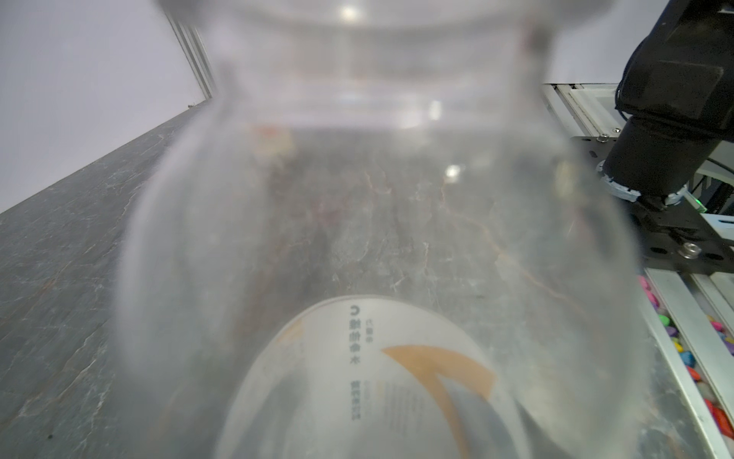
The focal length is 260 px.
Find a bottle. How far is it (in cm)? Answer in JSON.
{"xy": [375, 285], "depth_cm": 21.2}
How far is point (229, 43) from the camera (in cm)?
55.3
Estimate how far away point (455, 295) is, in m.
0.201
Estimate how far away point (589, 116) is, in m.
0.391
